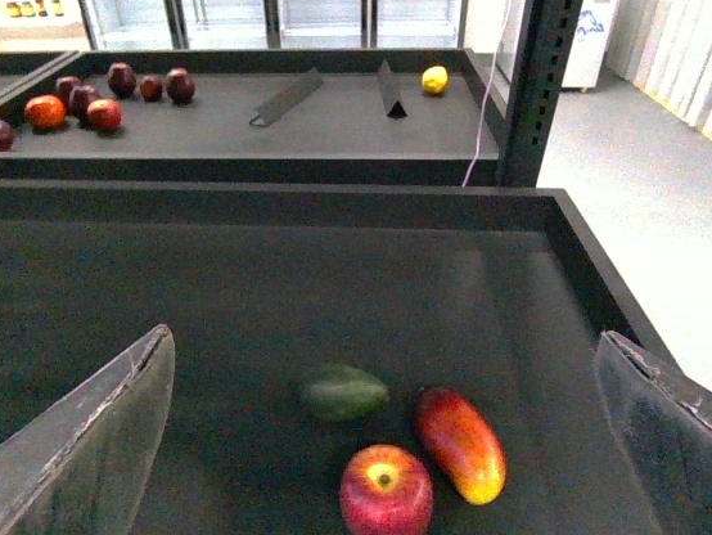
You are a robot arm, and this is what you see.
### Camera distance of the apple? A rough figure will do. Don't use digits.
four hundred twenty-two millimetres

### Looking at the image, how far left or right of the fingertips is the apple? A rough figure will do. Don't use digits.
twenty-six millimetres right

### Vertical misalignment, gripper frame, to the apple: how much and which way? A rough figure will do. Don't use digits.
three hundred twenty-eight millimetres down

